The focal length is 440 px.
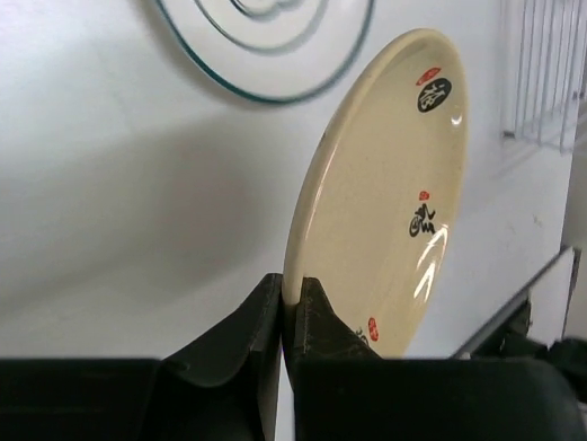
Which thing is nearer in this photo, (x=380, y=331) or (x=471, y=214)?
(x=380, y=331)

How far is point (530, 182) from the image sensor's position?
638 mm

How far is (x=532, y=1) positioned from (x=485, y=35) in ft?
0.380

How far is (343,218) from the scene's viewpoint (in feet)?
0.584

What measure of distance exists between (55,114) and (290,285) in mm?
172

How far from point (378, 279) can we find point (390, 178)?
0.162 ft

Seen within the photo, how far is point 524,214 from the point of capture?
2.145ft

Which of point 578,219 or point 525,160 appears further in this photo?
point 578,219

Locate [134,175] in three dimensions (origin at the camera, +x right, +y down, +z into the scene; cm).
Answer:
(-9.1, -2.6, 25.9)

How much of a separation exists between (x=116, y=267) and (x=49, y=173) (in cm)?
6.5

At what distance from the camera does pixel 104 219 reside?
0.829ft

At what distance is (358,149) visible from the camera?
169 mm

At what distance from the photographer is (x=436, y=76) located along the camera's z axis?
6.97 inches

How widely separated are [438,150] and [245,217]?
151 mm

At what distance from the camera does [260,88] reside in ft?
0.959

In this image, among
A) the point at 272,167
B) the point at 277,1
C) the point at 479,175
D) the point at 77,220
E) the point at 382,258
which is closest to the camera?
the point at 382,258

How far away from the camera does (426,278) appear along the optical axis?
0.233 metres

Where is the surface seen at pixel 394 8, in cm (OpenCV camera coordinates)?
(8.5, -17.7, 37.1)

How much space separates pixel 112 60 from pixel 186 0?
54mm

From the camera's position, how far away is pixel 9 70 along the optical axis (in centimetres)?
21.1

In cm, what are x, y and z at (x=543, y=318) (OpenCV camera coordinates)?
(47.9, 18.8, 82.0)

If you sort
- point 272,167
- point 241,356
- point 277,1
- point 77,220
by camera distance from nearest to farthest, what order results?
point 241,356
point 77,220
point 277,1
point 272,167

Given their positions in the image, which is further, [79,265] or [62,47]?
[79,265]
